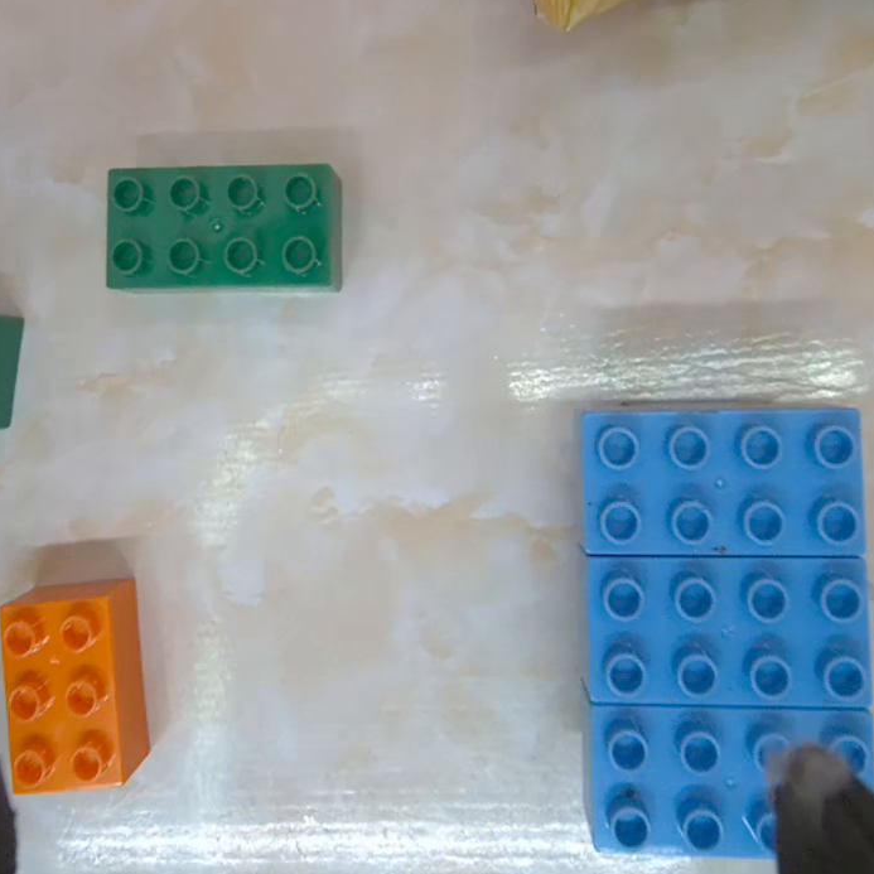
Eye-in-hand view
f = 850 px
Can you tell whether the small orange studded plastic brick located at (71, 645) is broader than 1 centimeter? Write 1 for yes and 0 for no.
1
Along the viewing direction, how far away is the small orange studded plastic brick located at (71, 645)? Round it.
about 0.23 meters
